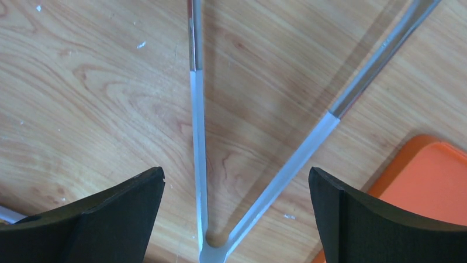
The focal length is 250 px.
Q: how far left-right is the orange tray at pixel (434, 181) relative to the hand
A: 6.0 inches right, more or less.
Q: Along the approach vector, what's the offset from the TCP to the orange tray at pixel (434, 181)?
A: Roughly 0.8 inches ahead of the tips.
